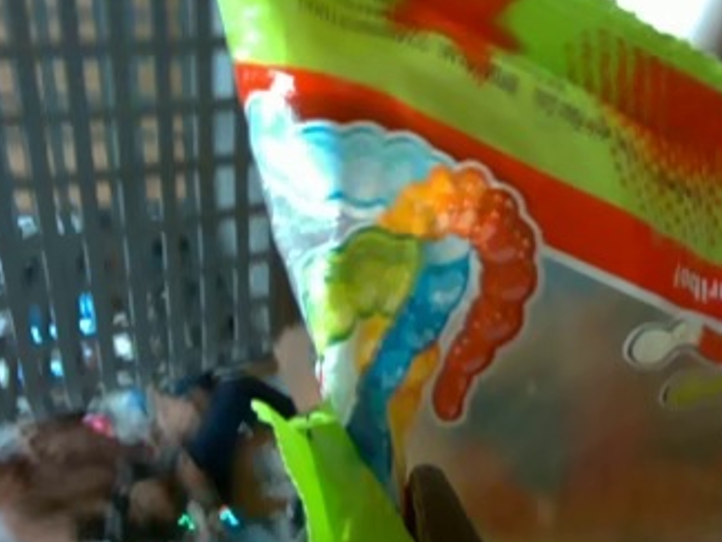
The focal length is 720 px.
- viewer distance to the spot at pixel (49,138): 41 cm.
- depth to the spot at pixel (74,329): 47 cm.
- more remote of the spot at pixel (221,81) and the spot at pixel (712,47): The spot at pixel (221,81).
- shallower of the spot at pixel (147,383) and the spot at pixel (485,143): The spot at pixel (485,143).
- the spot at pixel (394,474) camera distance: 9 cm.
- the spot at pixel (221,81)–the spot at pixel (712,47) distance: 30 cm.
- 3D dist the spot at pixel (74,329) to the spot at pixel (147,383): 7 cm.
